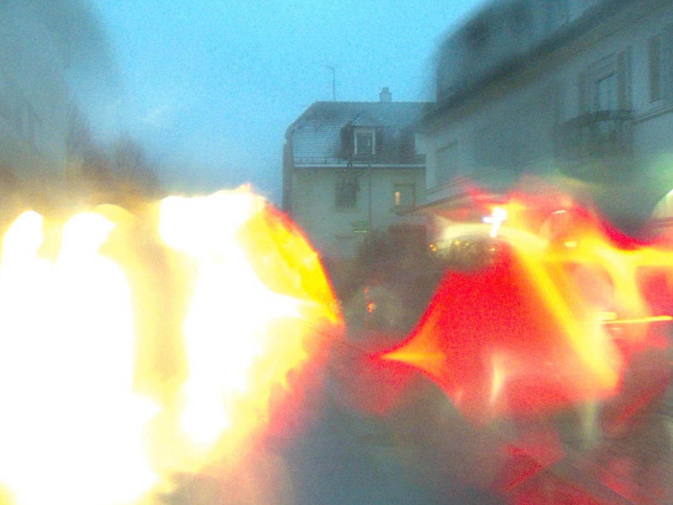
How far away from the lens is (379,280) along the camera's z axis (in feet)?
62.8

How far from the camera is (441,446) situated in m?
8.65

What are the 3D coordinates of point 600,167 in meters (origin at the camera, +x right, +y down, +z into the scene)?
(6.35, -1.95, 23.44)

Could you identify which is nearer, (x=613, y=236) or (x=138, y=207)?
(x=613, y=236)

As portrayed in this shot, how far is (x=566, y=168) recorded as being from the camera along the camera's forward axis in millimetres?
24691

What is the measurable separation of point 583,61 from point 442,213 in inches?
509

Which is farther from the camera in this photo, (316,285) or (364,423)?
(316,285)

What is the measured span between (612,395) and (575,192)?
637 inches

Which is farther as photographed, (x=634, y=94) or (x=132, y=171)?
(x=132, y=171)

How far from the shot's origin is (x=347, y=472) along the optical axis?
23.9 ft

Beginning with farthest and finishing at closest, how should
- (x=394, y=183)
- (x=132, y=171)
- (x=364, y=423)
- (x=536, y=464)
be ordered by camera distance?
(x=394, y=183), (x=132, y=171), (x=364, y=423), (x=536, y=464)

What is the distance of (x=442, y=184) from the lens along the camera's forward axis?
3774 centimetres

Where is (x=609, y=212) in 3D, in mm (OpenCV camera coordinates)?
(7016, -979, 25055)

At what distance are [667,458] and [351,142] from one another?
44.8 metres

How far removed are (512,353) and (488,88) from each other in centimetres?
2345

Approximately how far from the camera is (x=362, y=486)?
6834 millimetres

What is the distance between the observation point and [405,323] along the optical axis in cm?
1900

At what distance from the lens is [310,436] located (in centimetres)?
896

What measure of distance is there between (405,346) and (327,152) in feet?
109

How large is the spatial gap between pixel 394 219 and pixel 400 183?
183 centimetres

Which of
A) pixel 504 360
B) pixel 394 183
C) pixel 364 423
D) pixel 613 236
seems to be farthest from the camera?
pixel 394 183

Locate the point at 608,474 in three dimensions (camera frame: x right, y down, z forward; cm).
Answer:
(202, 157, 720)

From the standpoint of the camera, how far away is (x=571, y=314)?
9.80 meters
